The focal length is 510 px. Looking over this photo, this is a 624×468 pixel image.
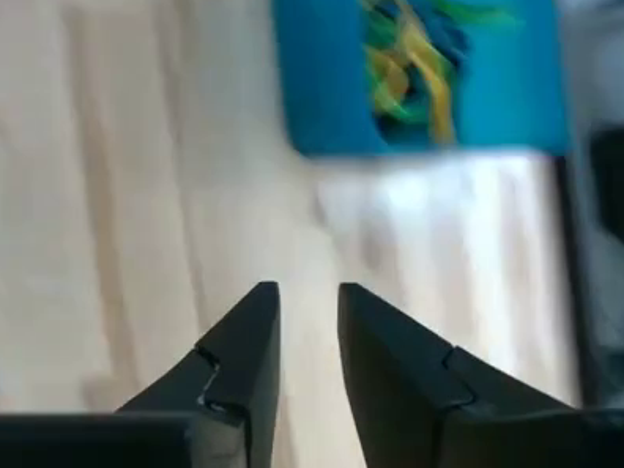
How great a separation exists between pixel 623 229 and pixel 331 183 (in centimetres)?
256.3

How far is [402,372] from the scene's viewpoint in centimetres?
7.4

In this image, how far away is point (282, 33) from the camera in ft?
0.88

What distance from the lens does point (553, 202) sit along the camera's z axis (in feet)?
1.54

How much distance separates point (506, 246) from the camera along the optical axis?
41.5cm

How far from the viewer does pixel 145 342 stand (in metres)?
0.22

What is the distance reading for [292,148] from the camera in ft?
0.92

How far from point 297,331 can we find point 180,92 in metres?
0.14

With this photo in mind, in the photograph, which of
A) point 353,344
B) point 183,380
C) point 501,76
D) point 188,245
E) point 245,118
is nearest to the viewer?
point 183,380

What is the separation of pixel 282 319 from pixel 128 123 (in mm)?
125

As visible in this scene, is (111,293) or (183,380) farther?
(111,293)

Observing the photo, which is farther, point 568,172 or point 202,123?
point 568,172

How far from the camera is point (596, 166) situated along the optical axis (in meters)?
2.47

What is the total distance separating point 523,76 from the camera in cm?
35.1

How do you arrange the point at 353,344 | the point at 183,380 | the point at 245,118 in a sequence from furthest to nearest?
1. the point at 245,118
2. the point at 353,344
3. the point at 183,380

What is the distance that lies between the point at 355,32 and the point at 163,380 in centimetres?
19.5

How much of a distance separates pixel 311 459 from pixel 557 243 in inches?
12.18

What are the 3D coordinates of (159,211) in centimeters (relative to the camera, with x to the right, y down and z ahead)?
(-6.9, -1.0, 22.7)

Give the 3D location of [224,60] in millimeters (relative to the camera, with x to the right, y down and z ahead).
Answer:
(-44, -87, 254)

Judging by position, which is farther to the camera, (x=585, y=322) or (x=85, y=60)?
(x=585, y=322)

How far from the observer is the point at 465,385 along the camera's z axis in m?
0.07

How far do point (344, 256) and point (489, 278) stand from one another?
151 mm

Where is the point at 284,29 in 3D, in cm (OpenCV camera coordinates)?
(-1.5, -10.8, 26.8)
